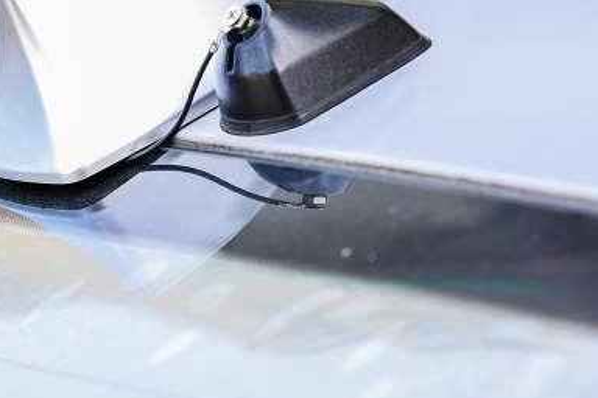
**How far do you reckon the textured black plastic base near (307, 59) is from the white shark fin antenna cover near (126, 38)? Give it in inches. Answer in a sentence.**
The distance separating the textured black plastic base near (307, 59) and the white shark fin antenna cover near (126, 38) is roughly 2.3 inches.

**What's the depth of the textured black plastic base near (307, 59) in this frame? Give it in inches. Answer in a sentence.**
The scene depth at the textured black plastic base near (307, 59) is 18.5 inches.

